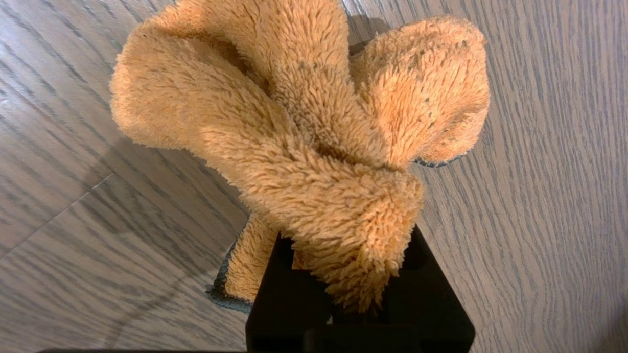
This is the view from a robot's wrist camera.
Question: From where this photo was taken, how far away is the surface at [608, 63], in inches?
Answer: Approximately 7.6 in.

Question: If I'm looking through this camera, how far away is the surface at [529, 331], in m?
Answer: Approximately 0.301 m.

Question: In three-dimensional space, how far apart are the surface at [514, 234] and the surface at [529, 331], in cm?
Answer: Approximately 13.4 cm.

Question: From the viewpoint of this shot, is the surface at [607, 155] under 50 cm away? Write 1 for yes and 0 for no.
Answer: 1

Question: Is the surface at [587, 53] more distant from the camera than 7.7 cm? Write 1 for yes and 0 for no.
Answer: 1

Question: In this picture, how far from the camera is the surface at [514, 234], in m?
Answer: Approximately 0.234 m.

